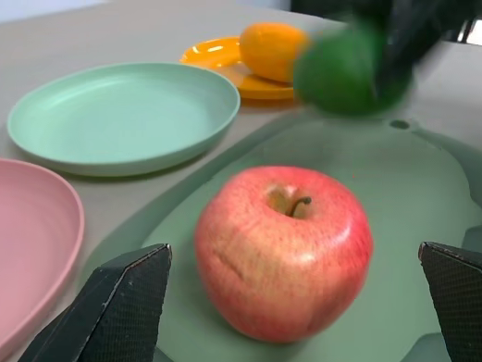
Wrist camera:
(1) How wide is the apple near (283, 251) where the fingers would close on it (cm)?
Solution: roughly 7.8 cm
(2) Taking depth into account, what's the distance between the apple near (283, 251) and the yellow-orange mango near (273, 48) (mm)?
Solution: roughly 318 mm
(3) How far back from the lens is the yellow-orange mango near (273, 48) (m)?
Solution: roughly 0.387 m
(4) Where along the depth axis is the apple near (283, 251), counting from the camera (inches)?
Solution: roughly 5.4 in
